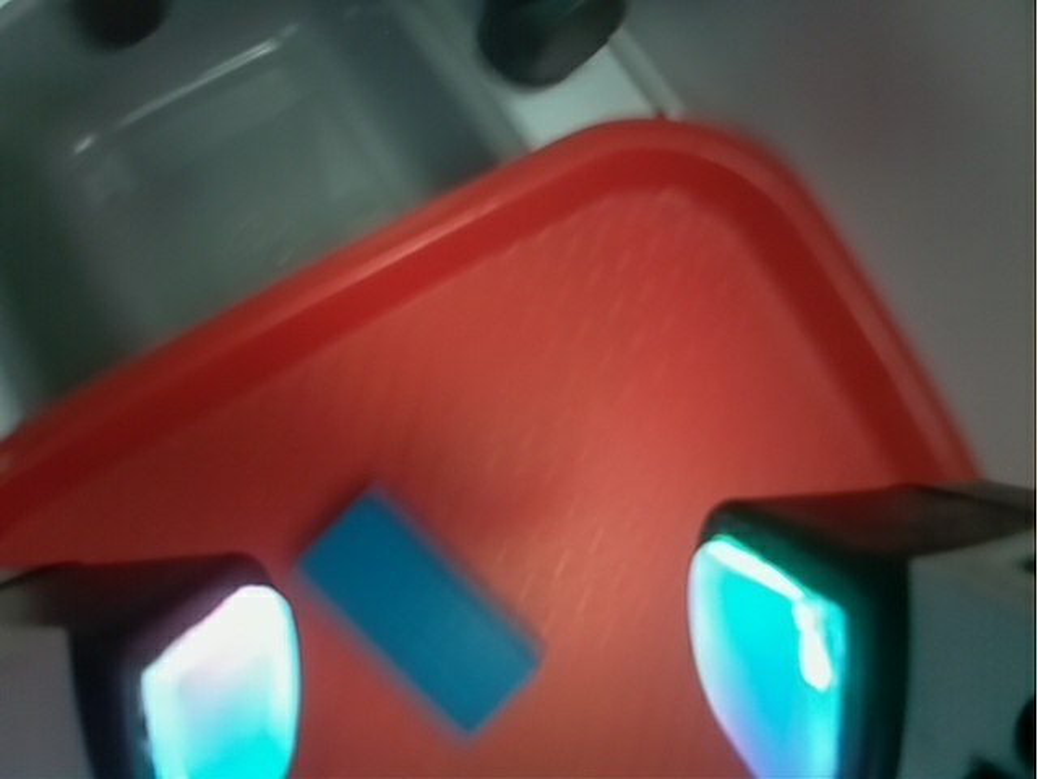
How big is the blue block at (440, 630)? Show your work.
True span ≈ 6.4 cm
Opposite edges: (334, 524), (507, 697)
Span in the image = sqrt((507 - 334)^2 + (697 - 524)^2) = 245 px
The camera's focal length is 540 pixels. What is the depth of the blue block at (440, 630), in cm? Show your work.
Depth = focal length * true span / span in the image = 540 * 6.4 / 245 = 14.1 cm
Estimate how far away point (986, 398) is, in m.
0.174
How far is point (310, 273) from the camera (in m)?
0.134
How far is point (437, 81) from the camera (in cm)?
15.8
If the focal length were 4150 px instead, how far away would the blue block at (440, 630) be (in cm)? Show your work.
Depth = focal length * true span / span in the image = 4150 * 6.4 / 245 = 108.4 cm
